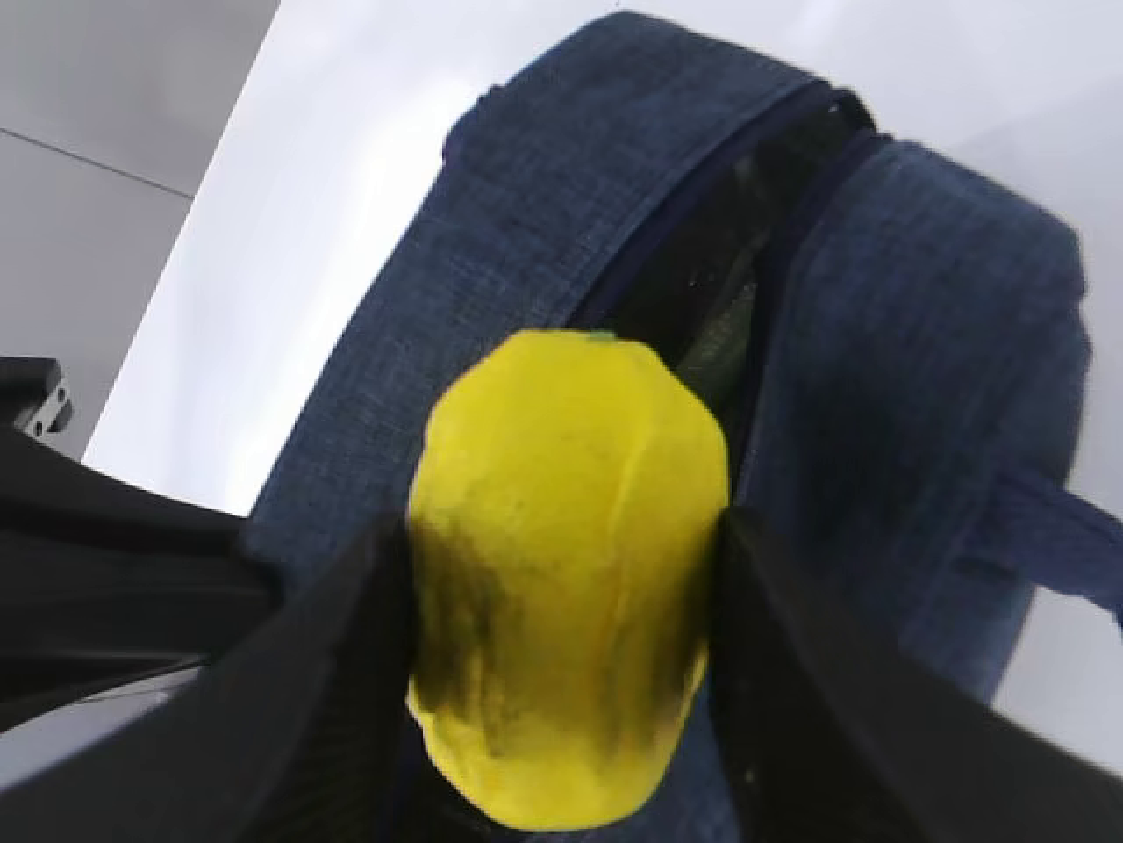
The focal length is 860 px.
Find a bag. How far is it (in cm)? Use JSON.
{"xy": [948, 352], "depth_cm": 14.1}
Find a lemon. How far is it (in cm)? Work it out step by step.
Position in the image: (571, 562)
Endpoints: (413, 560), (708, 601)
Apparent size = √((708 - 413)² + (601 - 560)²) = 298 px
Actual size ≈ 3.8 cm
Distance = focal length × actual size / apparent size = 860 × 3.8 / 298 = 11.0 cm
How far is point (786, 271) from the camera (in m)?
0.154
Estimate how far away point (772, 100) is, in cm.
16.3
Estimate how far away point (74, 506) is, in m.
0.178
